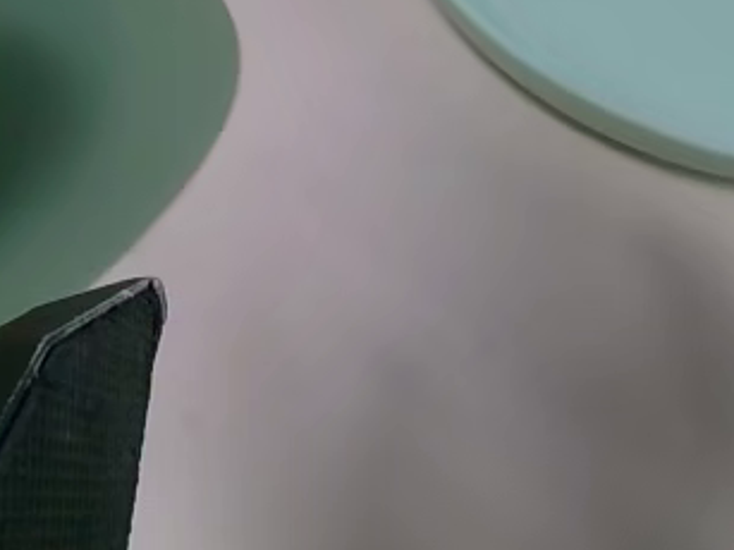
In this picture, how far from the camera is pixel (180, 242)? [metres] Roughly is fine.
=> 0.20
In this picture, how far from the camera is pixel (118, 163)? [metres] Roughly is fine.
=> 0.21
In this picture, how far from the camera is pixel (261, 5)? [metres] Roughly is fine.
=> 0.24
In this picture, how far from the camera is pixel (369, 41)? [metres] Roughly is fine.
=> 0.23
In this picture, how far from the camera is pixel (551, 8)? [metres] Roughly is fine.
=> 0.23
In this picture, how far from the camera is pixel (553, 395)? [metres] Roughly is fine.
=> 0.18
